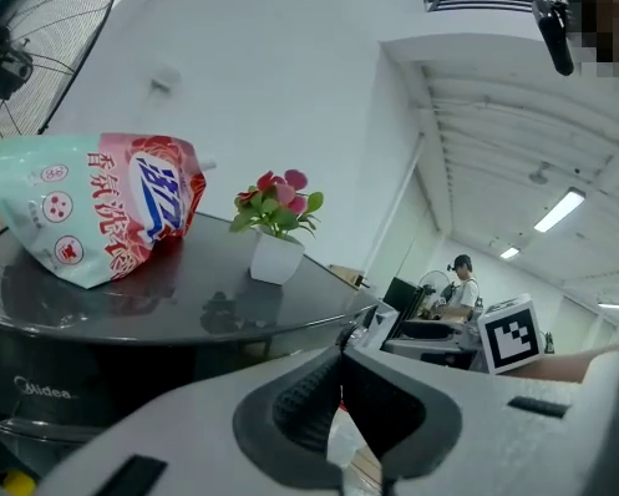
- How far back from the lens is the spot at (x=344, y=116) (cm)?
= 104
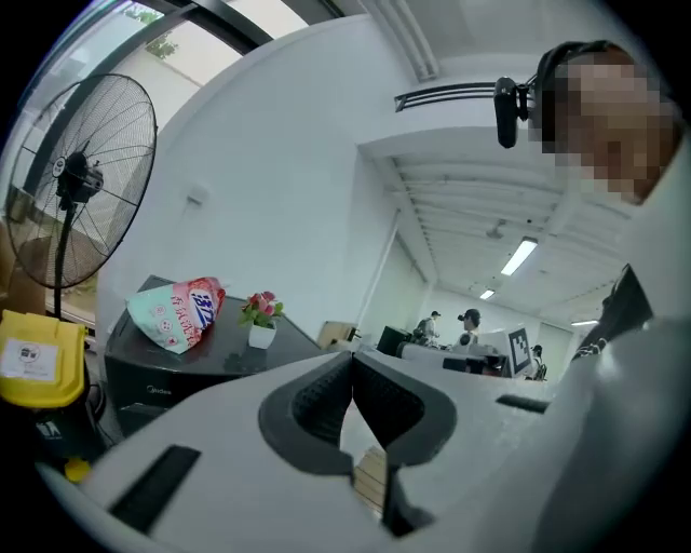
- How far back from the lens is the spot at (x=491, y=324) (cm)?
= 351
